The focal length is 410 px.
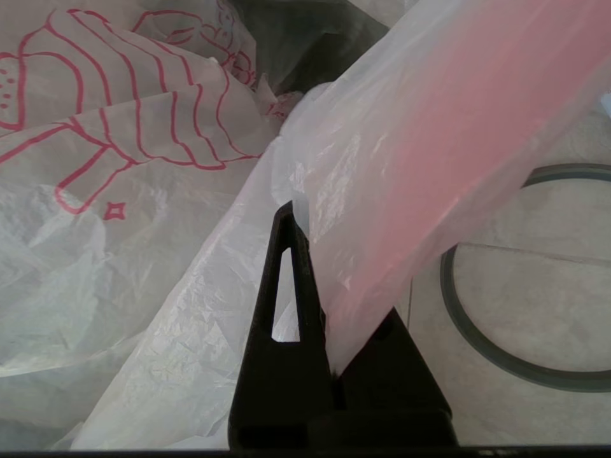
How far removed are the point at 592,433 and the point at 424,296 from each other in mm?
244

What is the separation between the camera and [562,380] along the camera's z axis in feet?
1.594

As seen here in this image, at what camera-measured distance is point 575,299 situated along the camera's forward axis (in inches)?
17.90

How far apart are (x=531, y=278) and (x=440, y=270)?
0.319ft

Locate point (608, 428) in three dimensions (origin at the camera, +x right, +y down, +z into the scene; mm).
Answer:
(345, 229, 483)

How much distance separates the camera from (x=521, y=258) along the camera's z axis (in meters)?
0.464

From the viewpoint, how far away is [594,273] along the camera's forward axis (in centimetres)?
43.8

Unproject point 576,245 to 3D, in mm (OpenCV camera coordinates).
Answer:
(280, 18, 437)

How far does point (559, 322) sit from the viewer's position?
469mm

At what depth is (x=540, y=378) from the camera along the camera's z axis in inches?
19.46

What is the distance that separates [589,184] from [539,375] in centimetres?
23.1

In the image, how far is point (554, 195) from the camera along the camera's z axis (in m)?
0.431

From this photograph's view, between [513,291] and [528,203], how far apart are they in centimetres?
10.4

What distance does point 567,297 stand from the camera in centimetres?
45.7

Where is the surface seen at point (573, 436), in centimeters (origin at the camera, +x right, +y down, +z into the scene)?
(32.0, 24.9, 50.3)

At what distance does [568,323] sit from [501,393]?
12.6 centimetres

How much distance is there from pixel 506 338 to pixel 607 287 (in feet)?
0.389

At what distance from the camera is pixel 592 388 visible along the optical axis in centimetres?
47.4
